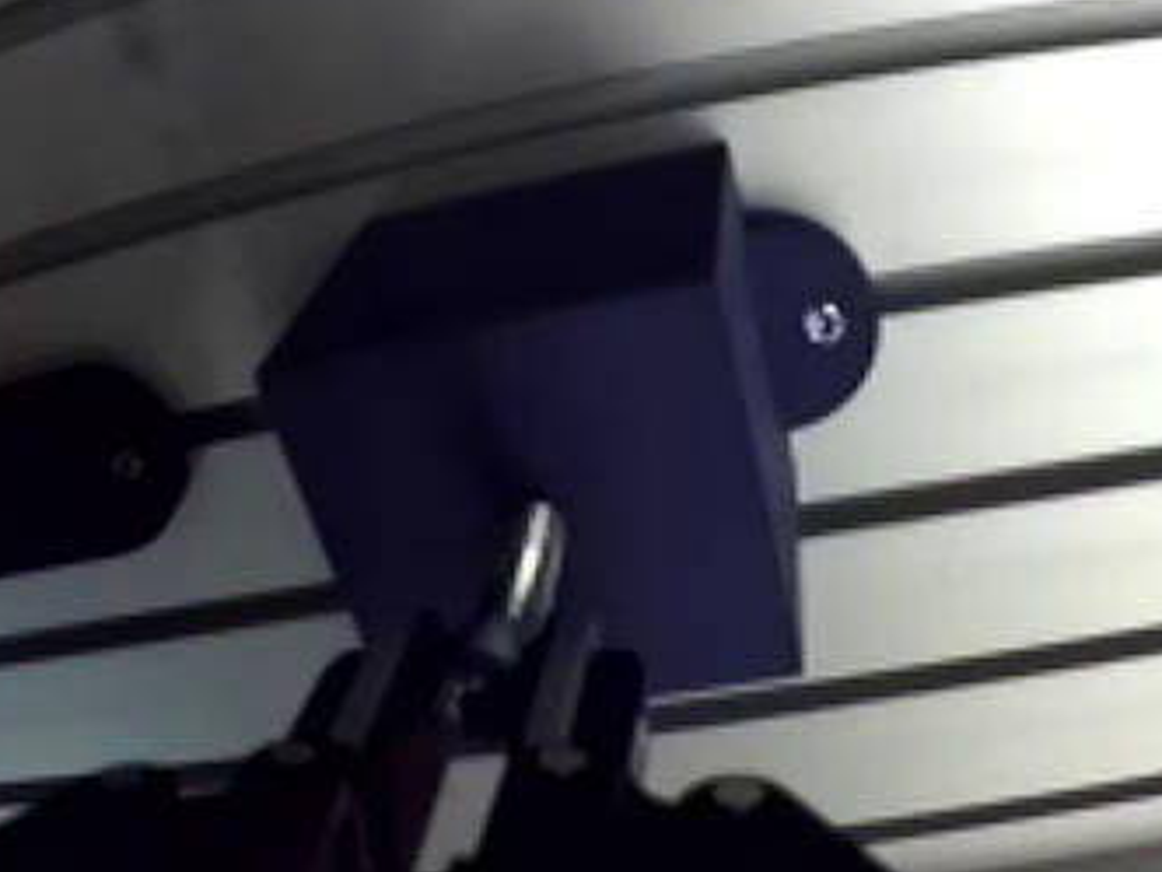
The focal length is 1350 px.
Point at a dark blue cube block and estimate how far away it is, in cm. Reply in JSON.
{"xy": [512, 362], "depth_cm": 19.9}
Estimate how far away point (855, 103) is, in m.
0.245
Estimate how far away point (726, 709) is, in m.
0.330
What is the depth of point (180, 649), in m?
0.319
